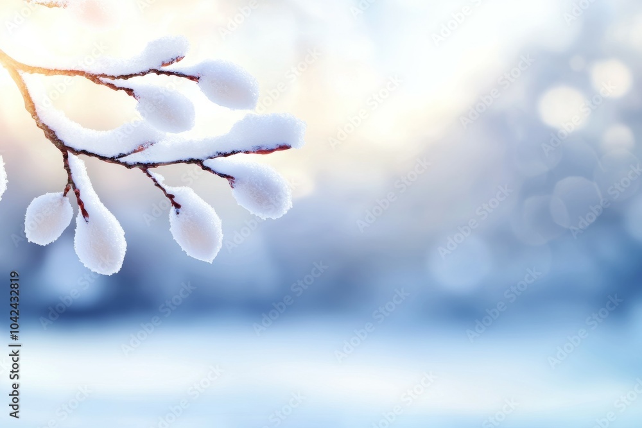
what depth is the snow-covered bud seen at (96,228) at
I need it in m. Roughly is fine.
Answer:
0.29 metres
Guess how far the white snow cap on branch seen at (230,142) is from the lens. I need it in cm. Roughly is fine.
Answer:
27 centimetres
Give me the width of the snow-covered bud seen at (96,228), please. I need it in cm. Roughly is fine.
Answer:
2 centimetres
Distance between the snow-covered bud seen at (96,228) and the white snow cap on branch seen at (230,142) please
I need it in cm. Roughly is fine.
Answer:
7 centimetres
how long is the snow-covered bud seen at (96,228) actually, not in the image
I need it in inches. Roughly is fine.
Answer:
2 inches
